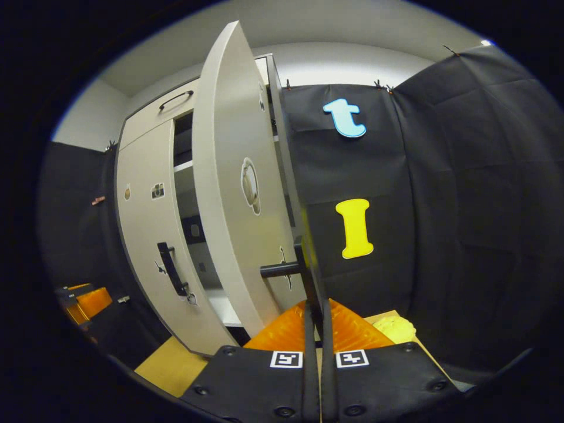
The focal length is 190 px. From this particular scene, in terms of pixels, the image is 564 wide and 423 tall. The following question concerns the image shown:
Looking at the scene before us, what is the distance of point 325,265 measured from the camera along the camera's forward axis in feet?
1.64

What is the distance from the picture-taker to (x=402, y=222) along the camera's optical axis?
0.48 metres

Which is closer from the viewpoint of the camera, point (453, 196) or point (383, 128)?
point (453, 196)

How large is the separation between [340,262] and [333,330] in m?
0.45

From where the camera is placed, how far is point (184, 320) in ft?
0.74

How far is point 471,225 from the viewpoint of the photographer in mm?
280

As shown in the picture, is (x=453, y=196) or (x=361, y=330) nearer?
(x=361, y=330)

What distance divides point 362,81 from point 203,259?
0.85 meters

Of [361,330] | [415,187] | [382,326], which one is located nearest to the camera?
[361,330]

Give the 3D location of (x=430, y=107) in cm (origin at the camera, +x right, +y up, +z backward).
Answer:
(40.4, 35.4, -33.2)

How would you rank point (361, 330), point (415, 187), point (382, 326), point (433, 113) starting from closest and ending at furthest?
point (361, 330), point (382, 326), point (433, 113), point (415, 187)

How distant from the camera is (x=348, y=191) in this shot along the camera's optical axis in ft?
1.61

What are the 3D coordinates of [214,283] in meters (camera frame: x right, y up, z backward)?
(-0.164, -0.184, -0.390)

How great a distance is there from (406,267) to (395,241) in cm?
11.3

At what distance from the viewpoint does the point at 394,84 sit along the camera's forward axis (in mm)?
498

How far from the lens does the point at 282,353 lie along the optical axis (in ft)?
0.20

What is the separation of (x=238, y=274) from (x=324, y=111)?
573 millimetres

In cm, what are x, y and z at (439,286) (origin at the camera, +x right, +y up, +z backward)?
(45.7, -26.1, -37.4)

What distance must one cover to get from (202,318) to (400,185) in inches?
23.82

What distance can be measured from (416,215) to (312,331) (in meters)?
0.55

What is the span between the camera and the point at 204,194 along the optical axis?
8.5cm

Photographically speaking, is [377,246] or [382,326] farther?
[377,246]

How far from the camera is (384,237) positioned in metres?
0.49
